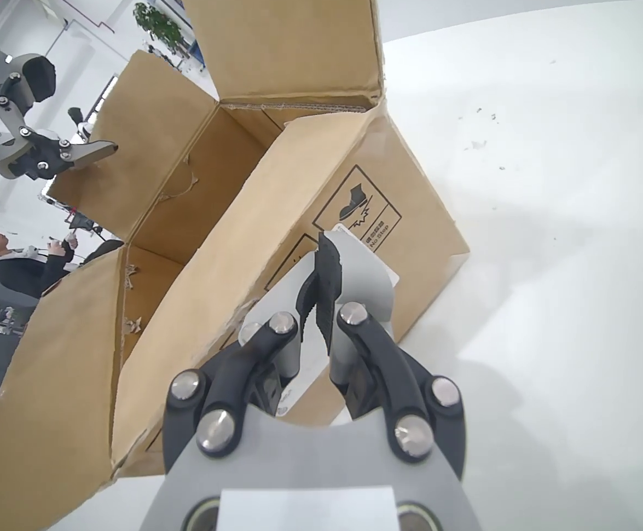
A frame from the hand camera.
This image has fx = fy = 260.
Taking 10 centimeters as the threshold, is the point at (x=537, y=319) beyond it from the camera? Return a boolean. True
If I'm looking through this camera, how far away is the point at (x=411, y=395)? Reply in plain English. 6.5 centimeters or so.
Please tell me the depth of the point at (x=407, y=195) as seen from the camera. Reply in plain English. It's roughly 14.0 centimeters from the lens.
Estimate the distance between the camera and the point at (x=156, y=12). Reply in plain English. Approximately 408.0 centimeters.
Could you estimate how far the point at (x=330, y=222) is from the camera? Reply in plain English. Close to 12.4 centimeters.
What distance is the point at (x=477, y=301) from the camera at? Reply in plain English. Estimated at 19.6 centimeters.
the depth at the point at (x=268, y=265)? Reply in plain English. About 11.8 centimeters from the camera.
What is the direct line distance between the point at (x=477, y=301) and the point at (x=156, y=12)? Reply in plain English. It's about 667.9 centimeters.
